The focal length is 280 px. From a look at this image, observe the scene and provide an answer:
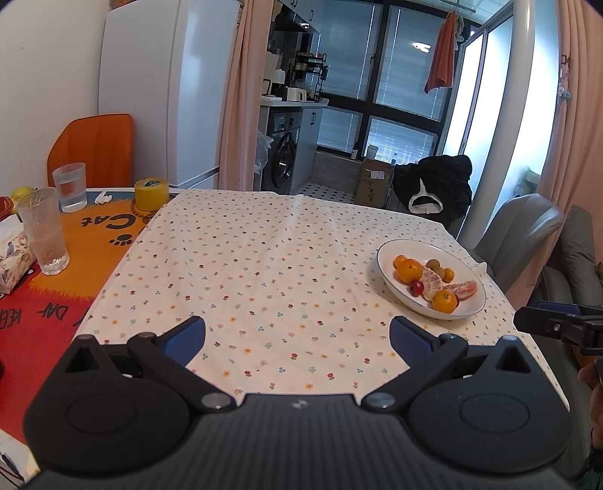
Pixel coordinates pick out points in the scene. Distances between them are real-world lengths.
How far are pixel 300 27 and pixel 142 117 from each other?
170.0 cm

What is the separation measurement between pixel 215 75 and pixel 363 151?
2.112 m

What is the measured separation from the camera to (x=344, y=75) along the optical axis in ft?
8.267

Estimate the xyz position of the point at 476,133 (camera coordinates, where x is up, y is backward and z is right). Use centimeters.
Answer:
(81.0, -150.9, 120.5)

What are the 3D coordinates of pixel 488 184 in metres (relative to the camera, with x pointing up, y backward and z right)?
(0.354, -1.203, 0.993)

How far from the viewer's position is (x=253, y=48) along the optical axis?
106.8 centimetres

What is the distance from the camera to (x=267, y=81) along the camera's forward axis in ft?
5.321

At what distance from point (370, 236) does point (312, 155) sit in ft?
7.950

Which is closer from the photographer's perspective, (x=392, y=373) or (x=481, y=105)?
(x=392, y=373)

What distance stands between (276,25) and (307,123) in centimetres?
94.7

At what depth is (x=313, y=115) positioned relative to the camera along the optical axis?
94.03 inches

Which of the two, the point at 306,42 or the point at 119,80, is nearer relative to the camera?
the point at 119,80

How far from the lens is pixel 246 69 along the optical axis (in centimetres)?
110.4

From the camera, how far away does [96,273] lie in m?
0.352

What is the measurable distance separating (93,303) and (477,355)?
0.400 m

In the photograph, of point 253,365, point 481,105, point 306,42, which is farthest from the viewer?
point 306,42

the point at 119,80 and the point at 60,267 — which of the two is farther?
the point at 119,80

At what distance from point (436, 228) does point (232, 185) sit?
3.398 ft

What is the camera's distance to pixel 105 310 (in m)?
0.294

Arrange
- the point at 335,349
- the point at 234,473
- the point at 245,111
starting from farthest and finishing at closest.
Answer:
the point at 245,111 → the point at 335,349 → the point at 234,473

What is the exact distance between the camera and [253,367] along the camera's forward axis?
27.9cm

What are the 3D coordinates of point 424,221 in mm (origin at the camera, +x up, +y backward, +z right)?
(84, -717, 343)

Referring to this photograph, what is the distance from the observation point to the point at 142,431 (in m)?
0.043
